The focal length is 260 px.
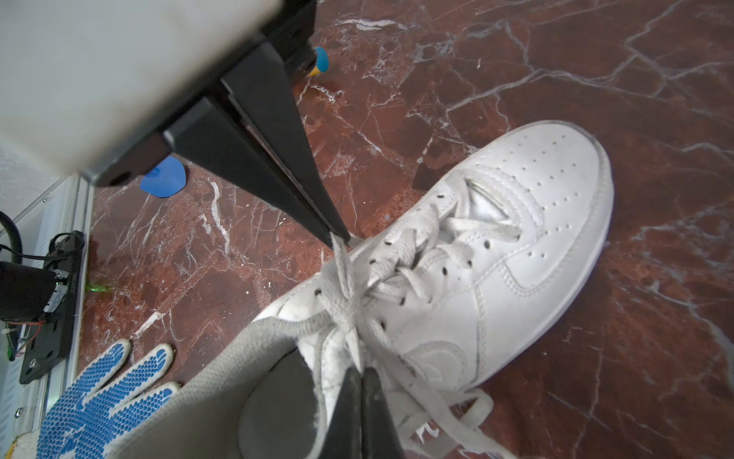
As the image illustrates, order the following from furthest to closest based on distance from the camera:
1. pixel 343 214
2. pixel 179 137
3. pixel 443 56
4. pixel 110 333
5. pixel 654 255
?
pixel 110 333, pixel 443 56, pixel 343 214, pixel 654 255, pixel 179 137

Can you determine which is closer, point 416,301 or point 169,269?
point 416,301

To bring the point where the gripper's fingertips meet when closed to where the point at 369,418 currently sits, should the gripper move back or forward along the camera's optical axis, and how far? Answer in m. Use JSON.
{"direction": "back", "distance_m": 0.025}

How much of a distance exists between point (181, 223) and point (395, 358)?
344 mm

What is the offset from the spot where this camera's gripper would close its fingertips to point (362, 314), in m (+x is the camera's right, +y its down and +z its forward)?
(0.003, -0.022, 0.001)

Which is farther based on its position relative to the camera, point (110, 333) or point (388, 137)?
point (110, 333)

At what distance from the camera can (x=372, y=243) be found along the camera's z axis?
0.422 feet

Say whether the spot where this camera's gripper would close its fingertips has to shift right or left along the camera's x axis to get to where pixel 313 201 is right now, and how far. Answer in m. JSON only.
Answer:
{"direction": "left", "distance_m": 0.018}

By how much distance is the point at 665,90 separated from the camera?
0.184 metres

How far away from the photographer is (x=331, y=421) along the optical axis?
6.8 centimetres

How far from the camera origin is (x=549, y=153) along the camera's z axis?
141 millimetres

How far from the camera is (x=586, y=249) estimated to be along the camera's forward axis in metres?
0.133

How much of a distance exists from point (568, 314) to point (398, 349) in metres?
0.124

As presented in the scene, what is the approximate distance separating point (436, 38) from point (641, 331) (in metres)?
0.302

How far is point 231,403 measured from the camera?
0.426 feet

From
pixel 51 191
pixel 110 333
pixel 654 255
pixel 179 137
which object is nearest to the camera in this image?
pixel 179 137

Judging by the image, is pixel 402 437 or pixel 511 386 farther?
pixel 511 386

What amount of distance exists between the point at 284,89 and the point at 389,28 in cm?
31.4

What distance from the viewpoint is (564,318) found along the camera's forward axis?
0.517 ft

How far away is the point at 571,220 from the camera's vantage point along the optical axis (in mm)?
129

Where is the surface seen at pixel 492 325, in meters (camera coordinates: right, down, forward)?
(0.064, 0.042, 0.124)

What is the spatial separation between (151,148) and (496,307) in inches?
5.98

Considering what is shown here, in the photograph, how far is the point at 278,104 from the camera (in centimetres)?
9.2

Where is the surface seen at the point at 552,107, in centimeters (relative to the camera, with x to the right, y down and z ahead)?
(15.9, -9.4, 21.0)

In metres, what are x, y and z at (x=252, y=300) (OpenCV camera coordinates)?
(-0.101, 0.062, 0.249)

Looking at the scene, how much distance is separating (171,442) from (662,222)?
0.285 meters

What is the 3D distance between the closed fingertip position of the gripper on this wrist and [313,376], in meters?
0.016
